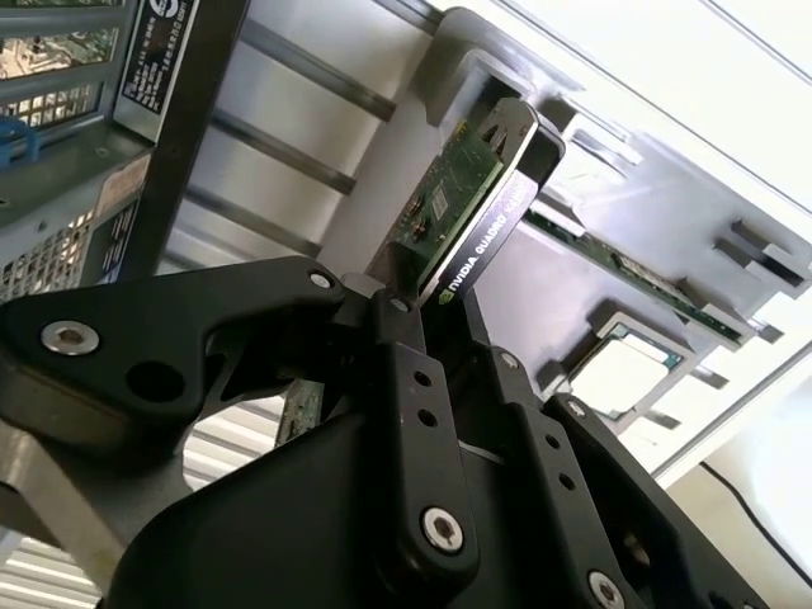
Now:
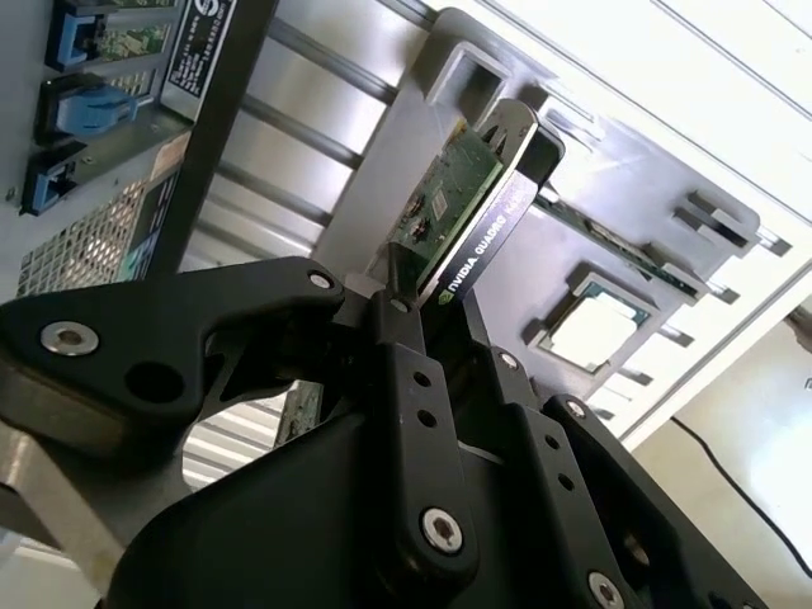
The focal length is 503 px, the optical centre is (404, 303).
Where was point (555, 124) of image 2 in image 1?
[581, 145]
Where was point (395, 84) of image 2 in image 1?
[392, 97]
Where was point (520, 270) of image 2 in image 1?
[536, 308]
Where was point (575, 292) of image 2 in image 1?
[599, 333]
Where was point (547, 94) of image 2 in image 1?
[573, 110]
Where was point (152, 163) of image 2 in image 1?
[99, 194]
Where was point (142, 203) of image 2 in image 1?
[90, 240]
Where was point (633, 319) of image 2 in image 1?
[665, 363]
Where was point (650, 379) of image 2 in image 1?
[677, 423]
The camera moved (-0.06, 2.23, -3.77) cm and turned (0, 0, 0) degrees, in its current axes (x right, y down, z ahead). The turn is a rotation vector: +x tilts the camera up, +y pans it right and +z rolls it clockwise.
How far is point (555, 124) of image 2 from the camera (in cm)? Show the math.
In image 1: (581, 145)
Lens distortion: small
Without the rotation = (581, 145) rotated by (0, 0, 0) degrees = (581, 145)
Parallax in x = 581 - 555 = 26 px
Pixels from centre = 581 - 404 = 177 px
Depth = (focal length * move right - pixels from centre * move ahead) / parallax = (503 * (-0.06) - 177 * (-3.77)) / 26 = (-30.18 - (-667.29)) / 26 = 637.11 / 26 = 24.5 cm
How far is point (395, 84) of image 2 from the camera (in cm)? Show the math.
In image 1: (392, 97)
Lens distortion: small
Without the rotation = (392, 97) rotated by (0, 0, 0) degrees = (392, 97)
Parallax in y = 97 - 84 = 13 px
Pixels from centre = 97 - 303 = -206 px
Depth = (focal length * move down - pixels from centre * move ahead) / parallax = (503 * 2.23 - (-206) * (-3.77)) / 13 = (1121.69 - 776.62) / 13 = 345.07 / 13 = 26.5 cm
